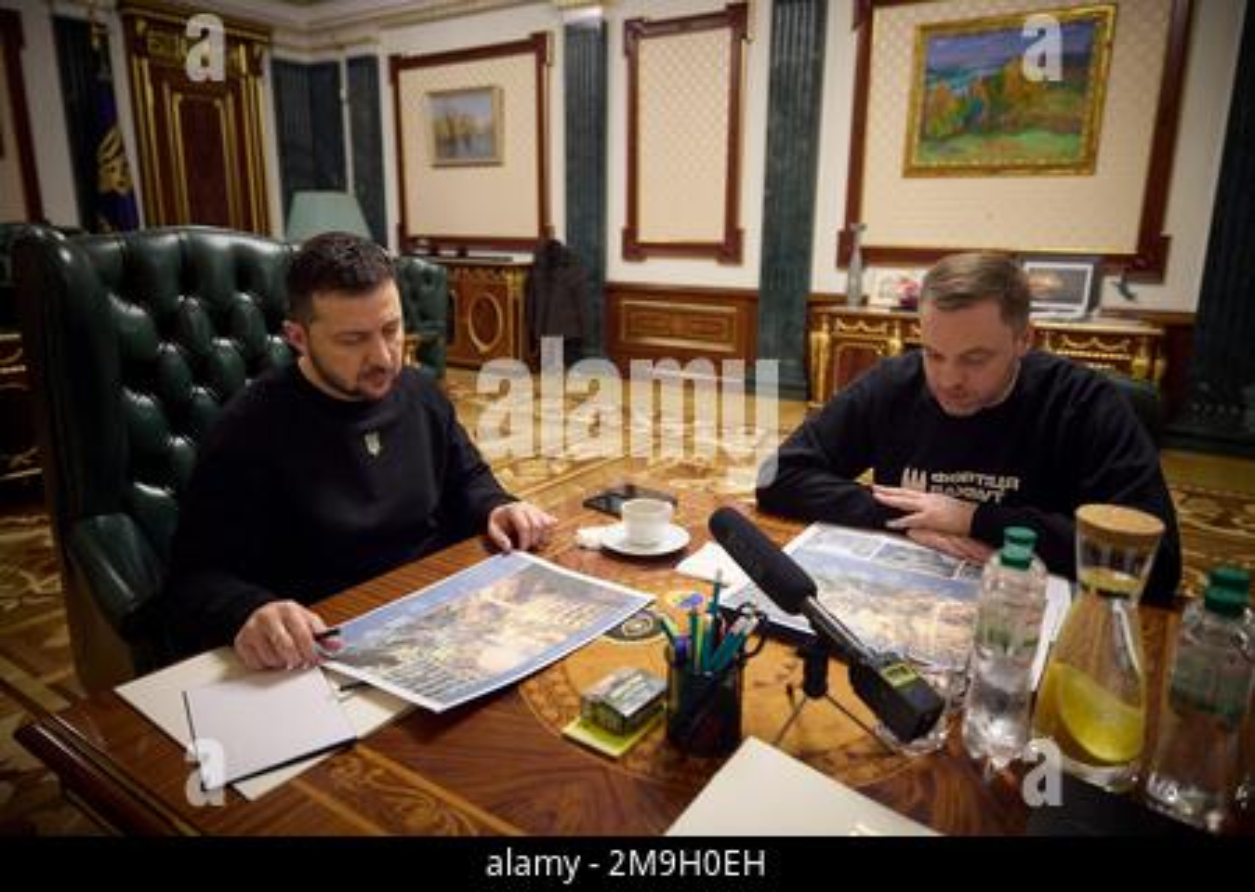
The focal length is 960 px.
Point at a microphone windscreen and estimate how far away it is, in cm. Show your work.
Pixel: (762, 561)
Edges: (715, 514), (804, 603)
Span in pixels = √((804 − 715)² + (603 − 514)²) = 126 px
Physical span ≈ 12.6 cm
Distance = focal length × physical span ÷ span in pixels = 960 × 12.6 ÷ 126 = 96.0 cm
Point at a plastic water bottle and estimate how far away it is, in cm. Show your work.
Pixel: (1005, 650)
Edges: (991, 765), (1022, 528)
Span in pixels = √((1022 − 991)² + (765 − 528)²) = 239 px
Physical span ≈ 21.0 cm
Distance = focal length × physical span ÷ span in pixels = 960 × 21.0 ÷ 239 = 84.4 cm
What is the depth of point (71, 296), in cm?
131.3
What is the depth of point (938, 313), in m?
1.44
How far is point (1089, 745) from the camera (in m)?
0.81
